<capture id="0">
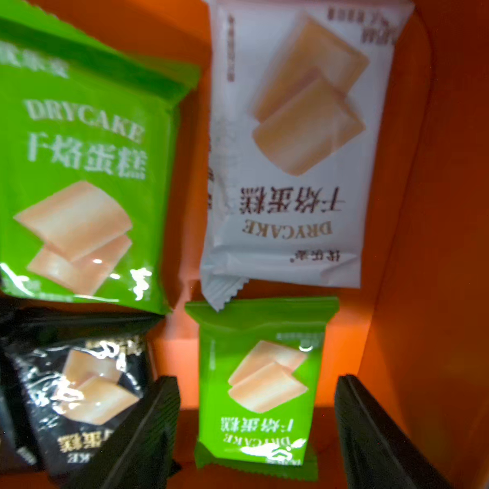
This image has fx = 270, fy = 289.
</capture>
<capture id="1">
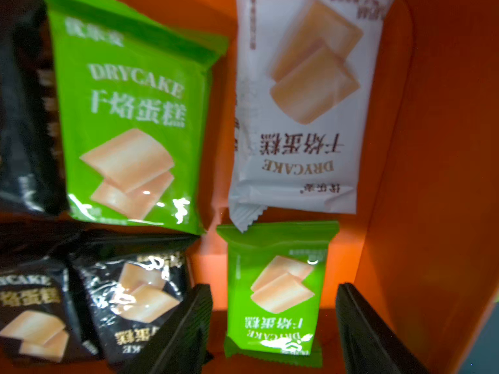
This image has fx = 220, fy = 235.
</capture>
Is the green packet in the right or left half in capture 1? left
